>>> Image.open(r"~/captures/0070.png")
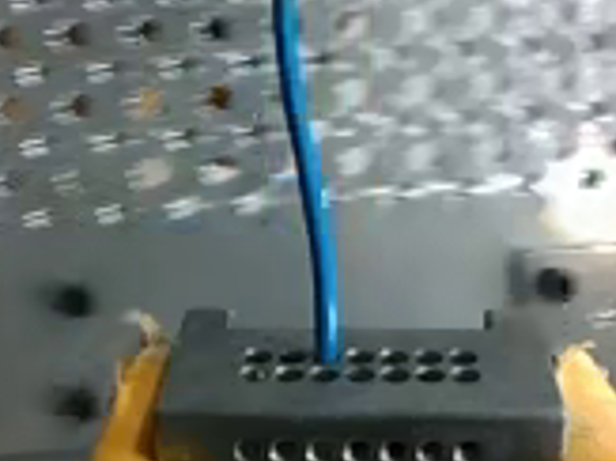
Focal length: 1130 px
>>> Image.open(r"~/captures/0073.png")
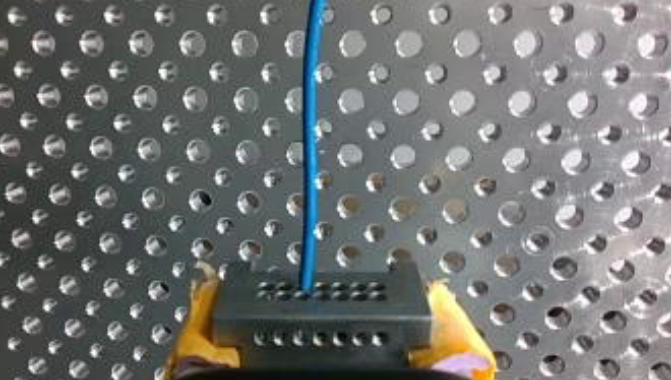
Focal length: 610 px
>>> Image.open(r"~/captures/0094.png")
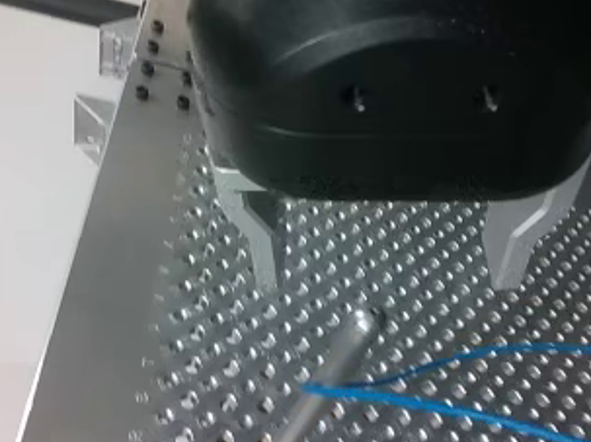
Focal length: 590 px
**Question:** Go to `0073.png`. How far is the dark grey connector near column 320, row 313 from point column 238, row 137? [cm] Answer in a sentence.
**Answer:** The dark grey connector near column 320, row 313 and point column 238, row 137 are 13.6 centimetres apart.

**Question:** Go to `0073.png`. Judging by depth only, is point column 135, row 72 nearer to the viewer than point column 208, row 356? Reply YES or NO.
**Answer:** NO

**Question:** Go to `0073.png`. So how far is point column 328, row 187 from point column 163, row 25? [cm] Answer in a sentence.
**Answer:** From point column 328, row 187 to point column 163, row 25 it is 8.7 centimetres.

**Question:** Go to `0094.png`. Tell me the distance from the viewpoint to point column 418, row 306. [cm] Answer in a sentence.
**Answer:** The z-distance from the camera to point column 418, row 306 is 39.4 centimetres.

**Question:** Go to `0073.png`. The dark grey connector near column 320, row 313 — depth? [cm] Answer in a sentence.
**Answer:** Looking through the camera, the dark grey connector near column 320, row 313 is about 11.2 centimetres away.

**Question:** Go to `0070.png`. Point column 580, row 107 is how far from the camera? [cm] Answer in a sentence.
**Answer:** Relative to the camera, point column 580, row 107 sits at a depth of 33.4 centimetres.

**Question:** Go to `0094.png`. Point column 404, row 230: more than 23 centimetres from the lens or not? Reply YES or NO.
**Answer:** YES

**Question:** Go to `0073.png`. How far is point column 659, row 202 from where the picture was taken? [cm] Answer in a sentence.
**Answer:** Looking through the camera, point column 659, row 202 is about 22.4 centimetres away.

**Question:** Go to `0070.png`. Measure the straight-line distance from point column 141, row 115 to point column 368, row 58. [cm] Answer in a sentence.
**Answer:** In the real scene, point column 141, row 115 and point column 368, row 58 are separated by 6.7 centimetres, point to point.

